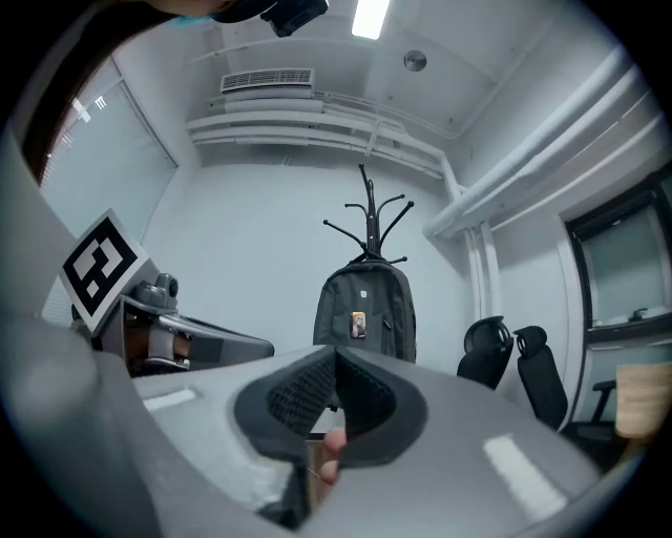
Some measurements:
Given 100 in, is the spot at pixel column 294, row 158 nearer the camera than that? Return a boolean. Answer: true
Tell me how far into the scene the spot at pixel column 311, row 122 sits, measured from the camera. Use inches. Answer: 46.3 in
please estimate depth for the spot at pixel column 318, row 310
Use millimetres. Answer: 504 mm
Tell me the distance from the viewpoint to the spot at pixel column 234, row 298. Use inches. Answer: 43.9 in
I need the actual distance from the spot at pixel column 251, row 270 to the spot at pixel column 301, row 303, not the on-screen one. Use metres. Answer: 0.491 m
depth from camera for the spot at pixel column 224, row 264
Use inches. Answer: 46.1 in
